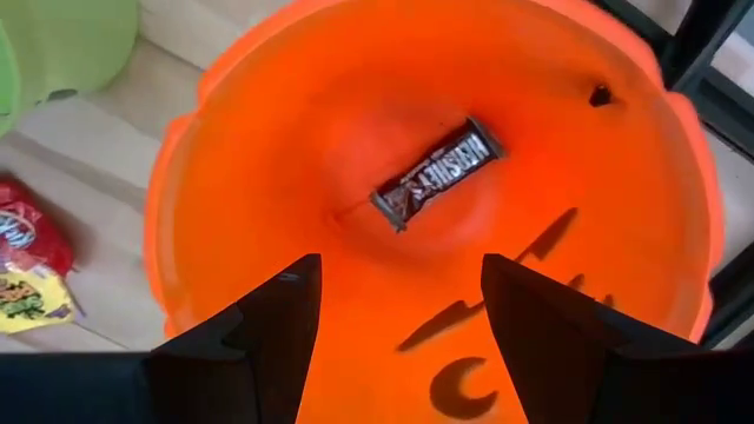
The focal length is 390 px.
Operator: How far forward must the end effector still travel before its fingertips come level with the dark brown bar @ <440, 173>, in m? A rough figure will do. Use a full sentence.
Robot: The approach depth from the fingertips to the dark brown bar @ <440, 173> is about 0.13 m.
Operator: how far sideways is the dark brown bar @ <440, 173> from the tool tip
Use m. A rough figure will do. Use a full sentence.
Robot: Seen from the wrist camera, the dark brown bar @ <440, 173> is offset from the fingertips by 0.03 m to the right.
